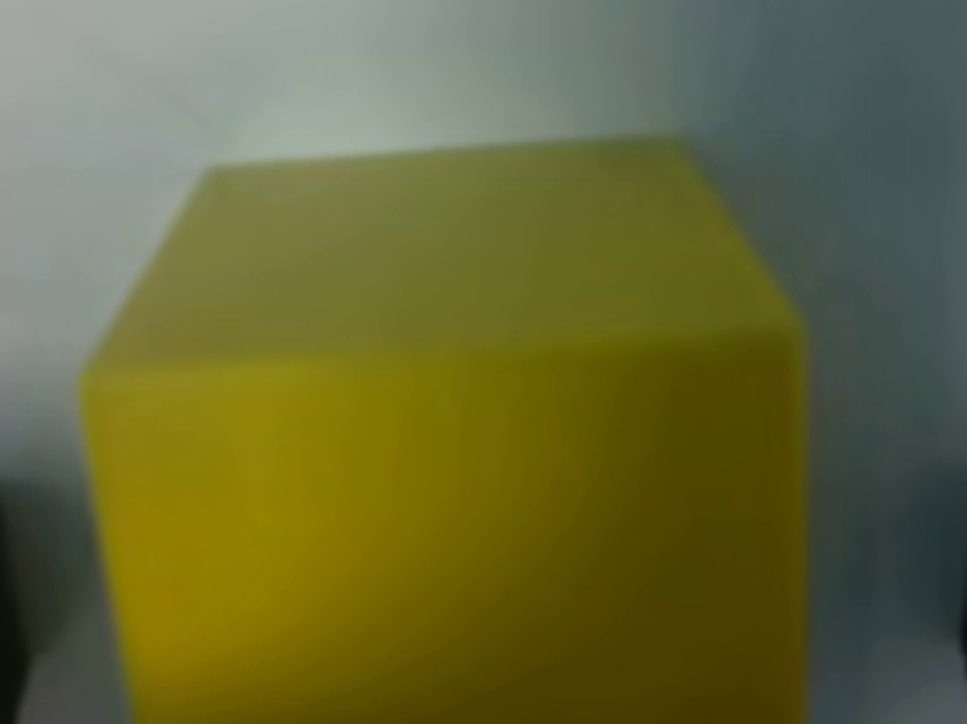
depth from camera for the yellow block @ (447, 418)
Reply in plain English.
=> The photo places the yellow block @ (447, 418) at a depth of 8.0 cm.
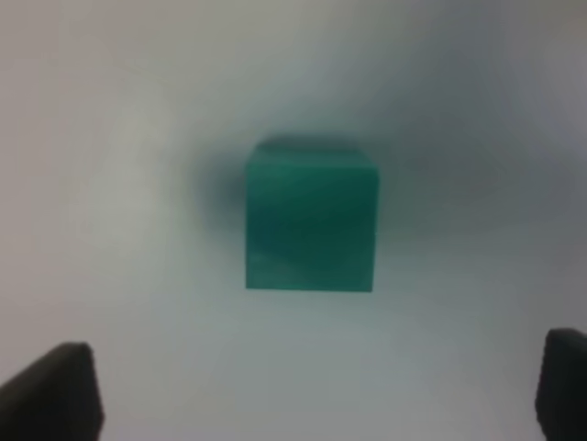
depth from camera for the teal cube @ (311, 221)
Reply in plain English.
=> The photo places the teal cube @ (311, 221) at a depth of 17.4 cm.
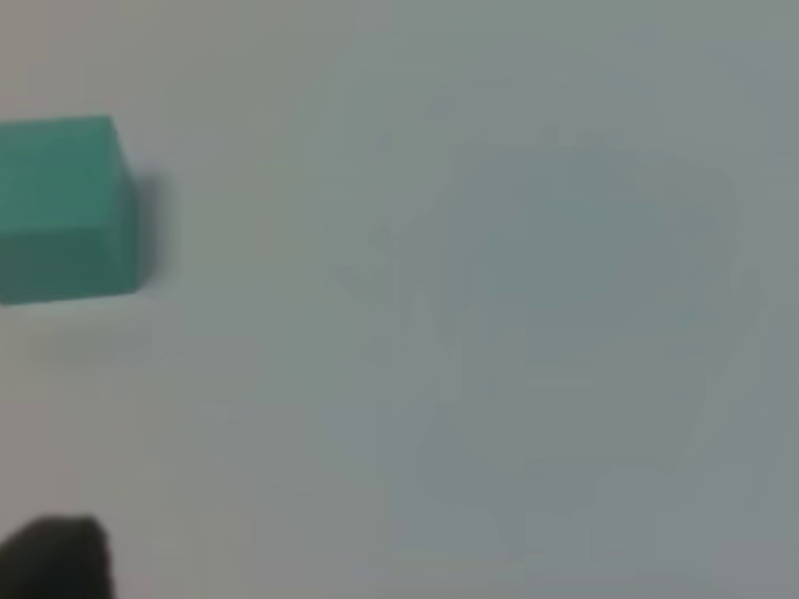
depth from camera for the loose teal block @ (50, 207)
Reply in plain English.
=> The photo places the loose teal block @ (50, 207) at a depth of 38.3 cm.
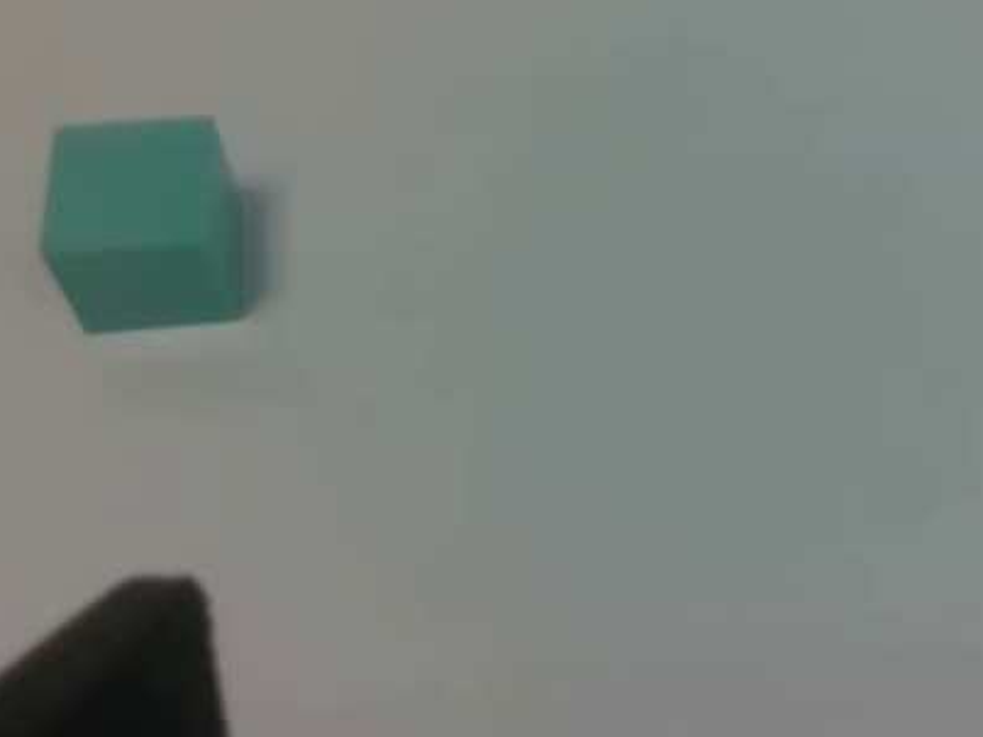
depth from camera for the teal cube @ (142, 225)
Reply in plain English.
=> The photo places the teal cube @ (142, 225) at a depth of 38.2 cm.
